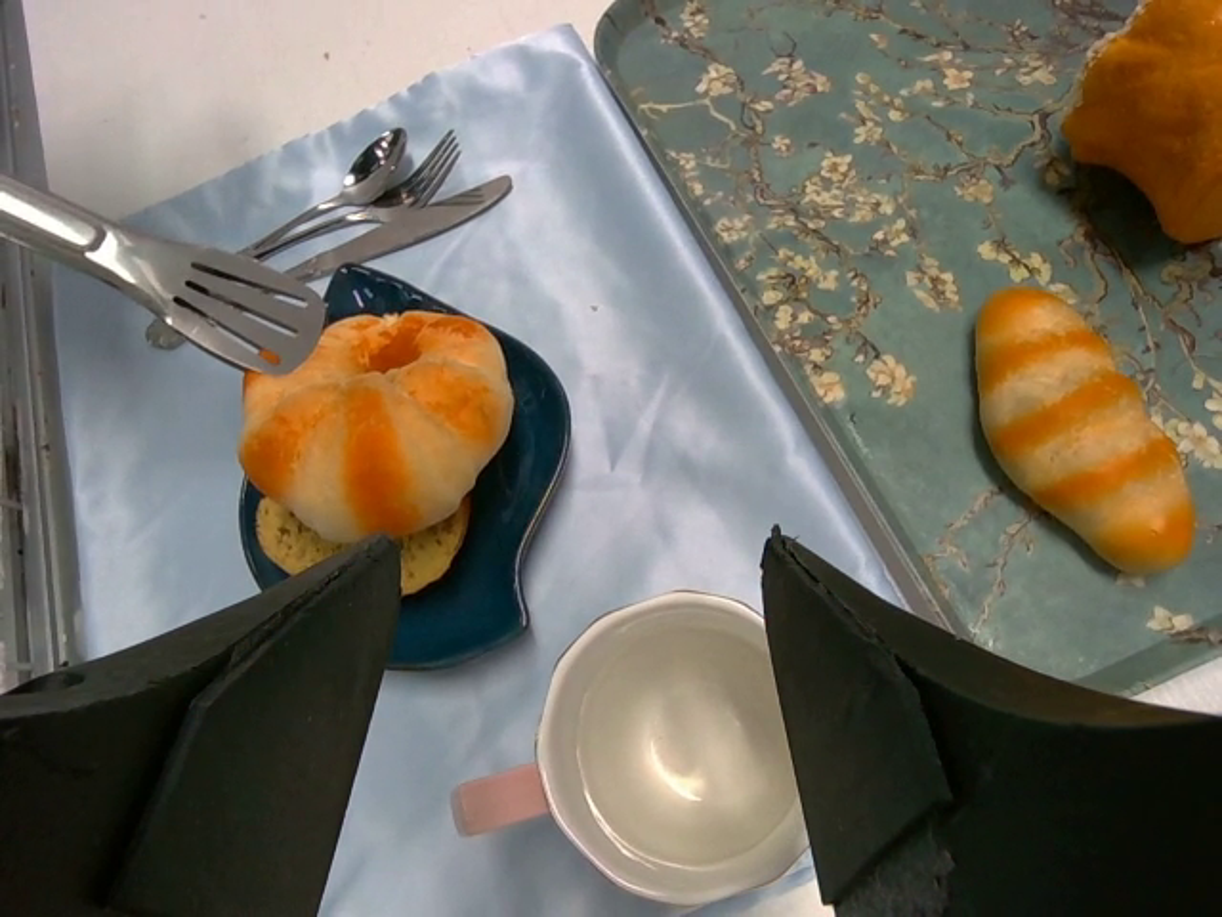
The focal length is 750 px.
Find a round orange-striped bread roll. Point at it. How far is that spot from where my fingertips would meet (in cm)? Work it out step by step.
Where the fingertips would meet: pixel (579, 553), depth ≈ 14.9 cm
Round orange-striped bread roll: pixel (1072, 434), depth ≈ 28.8 cm
Ahead = object depth - fingertip depth = 28.8 - 14.9 = 13.9 cm
Right of the fingertips ≈ 18.5 cm
Down from the fingertips ≈ -3.0 cm
Straight-line distance = sqrt(ahead^2 + right^2 + down^2) = sqrt(13.9^2 + 18.5^2 + (-3.0)^2) = 23.3 cm
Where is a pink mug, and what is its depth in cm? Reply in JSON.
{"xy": [663, 768], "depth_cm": 24.6}
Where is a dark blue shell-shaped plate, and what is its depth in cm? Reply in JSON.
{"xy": [472, 610], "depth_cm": 31.4}
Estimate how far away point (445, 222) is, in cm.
42.4
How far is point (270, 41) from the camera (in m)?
0.514
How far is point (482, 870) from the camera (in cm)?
30.2
